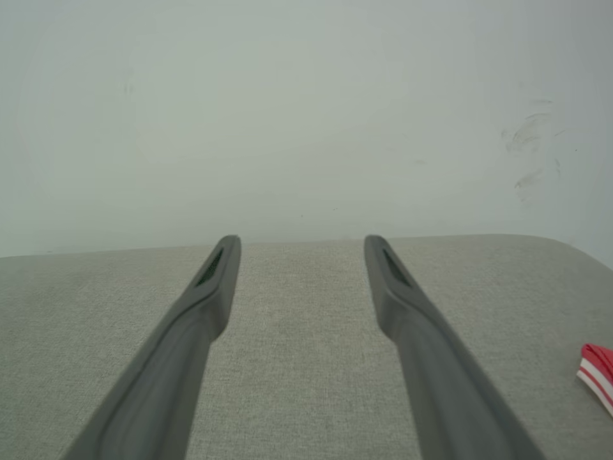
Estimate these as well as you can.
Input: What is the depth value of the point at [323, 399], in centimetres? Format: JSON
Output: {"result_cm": 22.9}
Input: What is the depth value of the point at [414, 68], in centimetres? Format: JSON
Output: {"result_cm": 53.8}
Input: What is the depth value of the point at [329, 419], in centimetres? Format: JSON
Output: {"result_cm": 21.6}
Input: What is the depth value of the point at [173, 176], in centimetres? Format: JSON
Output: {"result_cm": 65.3}
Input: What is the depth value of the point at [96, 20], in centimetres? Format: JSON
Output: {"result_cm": 53.8}
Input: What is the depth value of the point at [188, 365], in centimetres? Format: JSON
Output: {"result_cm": 6.8}
